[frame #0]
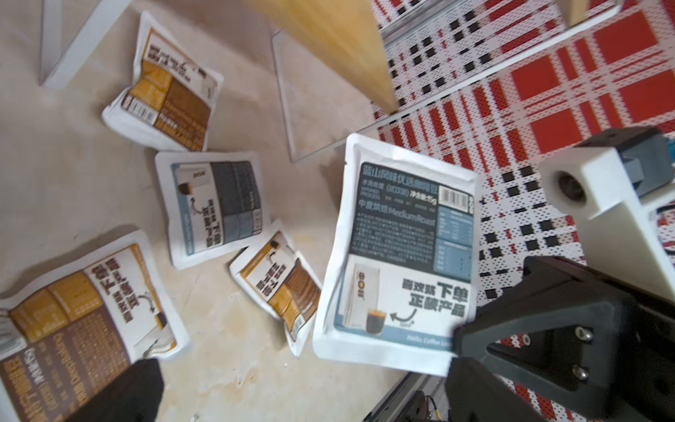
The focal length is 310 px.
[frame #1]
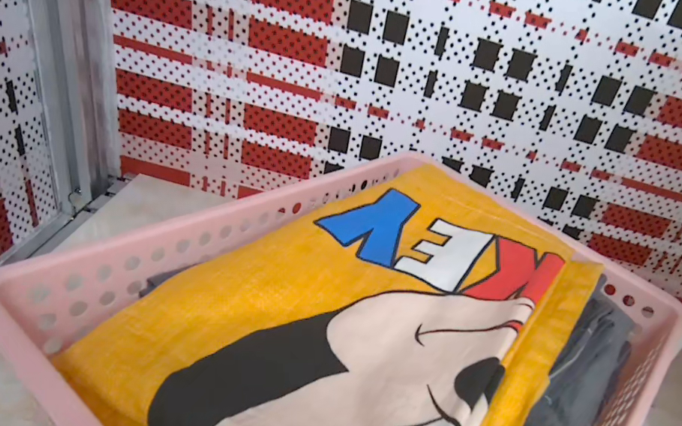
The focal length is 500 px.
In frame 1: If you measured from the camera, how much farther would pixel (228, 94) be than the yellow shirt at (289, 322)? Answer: 23.9cm.
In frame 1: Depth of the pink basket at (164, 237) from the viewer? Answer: 29.2cm.
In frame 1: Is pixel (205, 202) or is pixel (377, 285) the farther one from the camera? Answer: Pixel (205, 202) is the more distant one.
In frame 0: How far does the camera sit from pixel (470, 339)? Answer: Around 19.2cm.
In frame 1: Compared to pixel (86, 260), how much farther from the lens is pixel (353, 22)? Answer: Something like 18.9cm.
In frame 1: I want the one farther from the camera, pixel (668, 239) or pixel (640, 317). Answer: I think pixel (668, 239).
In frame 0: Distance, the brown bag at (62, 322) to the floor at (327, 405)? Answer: About 30.4cm, straight-line.
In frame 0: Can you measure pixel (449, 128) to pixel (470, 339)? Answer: approx 67.0cm
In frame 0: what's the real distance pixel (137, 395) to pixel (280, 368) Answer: ~27.5cm
